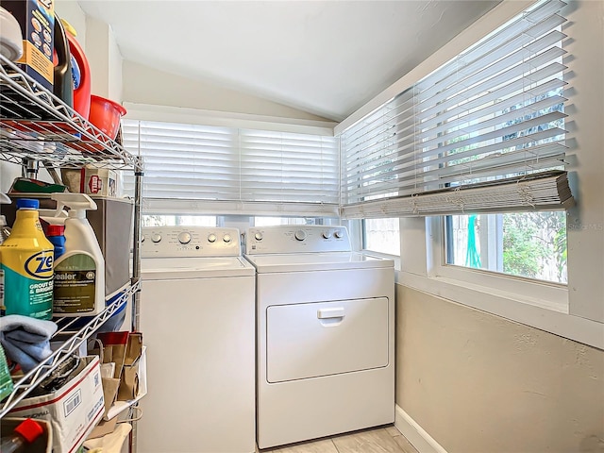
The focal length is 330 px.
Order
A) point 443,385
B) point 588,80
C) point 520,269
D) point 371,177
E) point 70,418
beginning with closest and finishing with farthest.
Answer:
point 70,418, point 588,80, point 520,269, point 443,385, point 371,177

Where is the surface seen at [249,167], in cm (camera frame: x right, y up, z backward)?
(-37, 42, -234)

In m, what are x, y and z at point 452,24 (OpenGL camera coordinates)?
(0.63, 0.85, -1.39)

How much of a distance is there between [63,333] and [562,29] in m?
1.56

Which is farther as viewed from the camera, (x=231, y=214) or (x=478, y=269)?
(x=231, y=214)

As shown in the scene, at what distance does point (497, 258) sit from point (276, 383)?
1.16m

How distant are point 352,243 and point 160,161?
4.97 feet

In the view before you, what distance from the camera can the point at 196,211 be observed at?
2.23 meters

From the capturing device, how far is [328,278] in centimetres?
170

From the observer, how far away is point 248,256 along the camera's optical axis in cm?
208

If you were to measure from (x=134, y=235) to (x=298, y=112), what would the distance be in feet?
5.40

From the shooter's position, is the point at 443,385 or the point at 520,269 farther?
the point at 443,385

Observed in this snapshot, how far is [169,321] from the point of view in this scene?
1.50m

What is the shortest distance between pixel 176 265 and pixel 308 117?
4.96 ft

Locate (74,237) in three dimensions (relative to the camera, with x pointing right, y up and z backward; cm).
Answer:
(-54, -3, -78)

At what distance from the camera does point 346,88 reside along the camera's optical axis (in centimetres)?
208

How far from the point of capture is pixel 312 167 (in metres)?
2.48

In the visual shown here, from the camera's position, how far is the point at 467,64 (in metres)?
1.30

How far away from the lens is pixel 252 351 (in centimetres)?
160

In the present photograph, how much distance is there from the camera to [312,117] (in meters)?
2.56

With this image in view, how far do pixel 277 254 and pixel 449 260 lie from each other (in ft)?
3.36

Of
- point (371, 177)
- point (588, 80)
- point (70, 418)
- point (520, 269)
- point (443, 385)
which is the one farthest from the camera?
point (371, 177)

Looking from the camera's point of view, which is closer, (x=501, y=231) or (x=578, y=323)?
(x=578, y=323)
